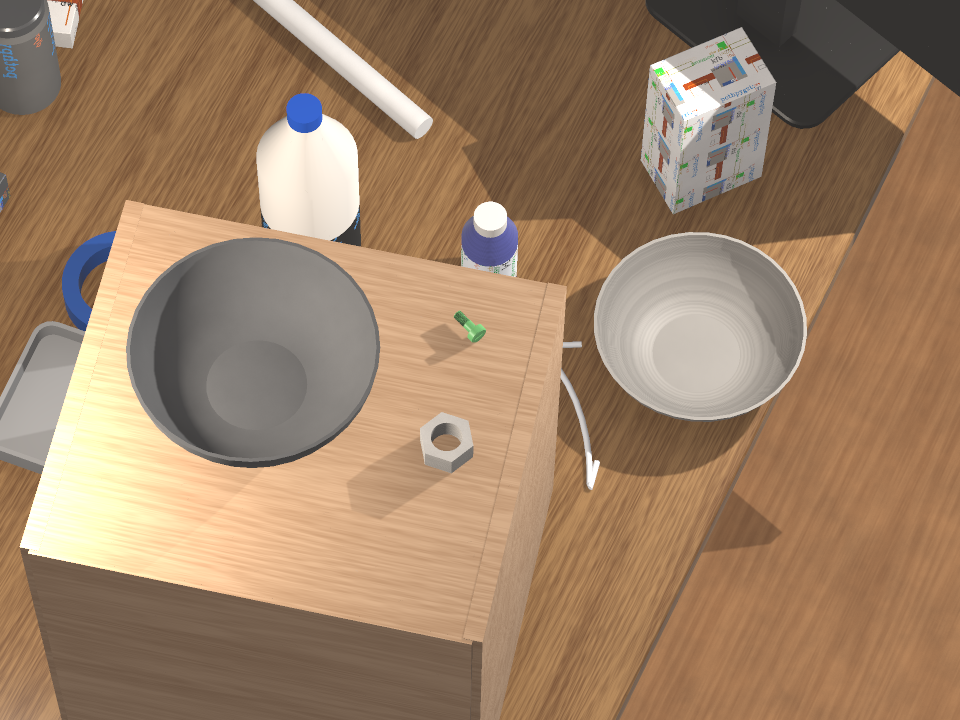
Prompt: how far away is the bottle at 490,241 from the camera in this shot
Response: 322 centimeters

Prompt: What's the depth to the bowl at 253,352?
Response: 285 centimeters

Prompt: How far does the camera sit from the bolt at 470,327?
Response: 285 centimeters

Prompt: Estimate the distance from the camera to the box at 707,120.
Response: 322 centimeters

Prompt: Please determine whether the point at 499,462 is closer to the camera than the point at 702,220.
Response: Yes

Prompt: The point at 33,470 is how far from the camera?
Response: 321 centimeters

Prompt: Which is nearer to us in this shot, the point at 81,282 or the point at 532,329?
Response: The point at 532,329

